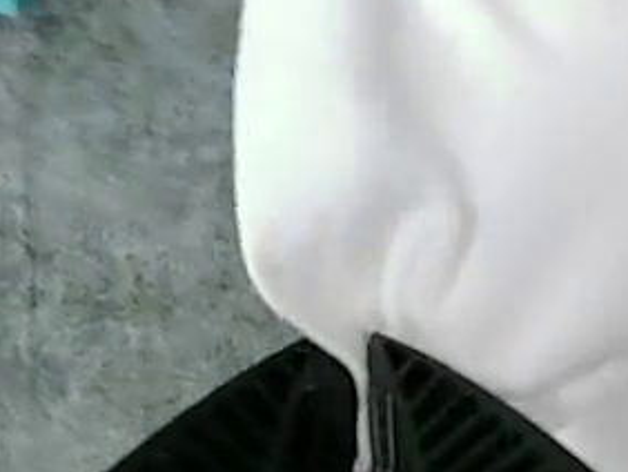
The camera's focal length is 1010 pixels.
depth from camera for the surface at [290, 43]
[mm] ~139 mm
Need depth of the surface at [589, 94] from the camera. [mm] ~134 mm
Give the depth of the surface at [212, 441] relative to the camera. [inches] ~4.3 in
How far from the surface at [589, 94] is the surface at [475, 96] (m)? ~0.015 m
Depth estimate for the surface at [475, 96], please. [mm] ~137 mm
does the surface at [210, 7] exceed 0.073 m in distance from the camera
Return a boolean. True
